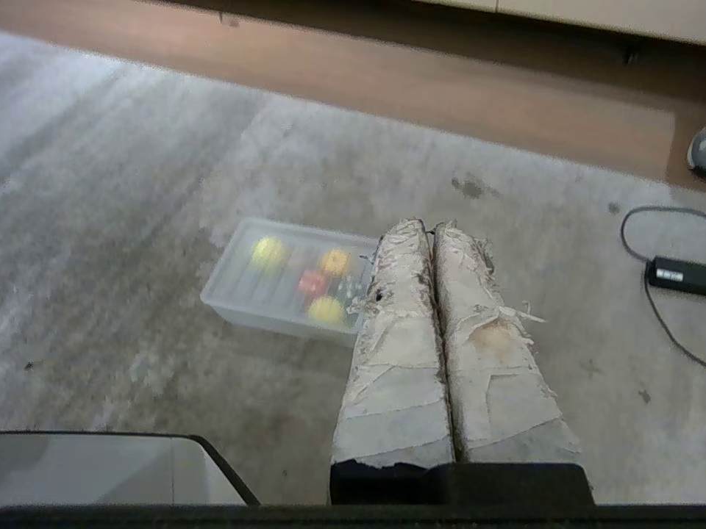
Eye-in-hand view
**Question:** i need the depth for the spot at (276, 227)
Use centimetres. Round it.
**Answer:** 86 cm

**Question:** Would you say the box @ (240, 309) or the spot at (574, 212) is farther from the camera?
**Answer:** the spot at (574, 212)

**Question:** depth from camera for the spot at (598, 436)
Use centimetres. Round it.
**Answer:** 66 cm

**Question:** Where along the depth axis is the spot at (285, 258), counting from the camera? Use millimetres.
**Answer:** 831 mm

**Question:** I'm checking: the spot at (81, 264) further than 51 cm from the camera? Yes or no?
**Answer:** yes

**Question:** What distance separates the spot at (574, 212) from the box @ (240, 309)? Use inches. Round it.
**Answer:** 25 in

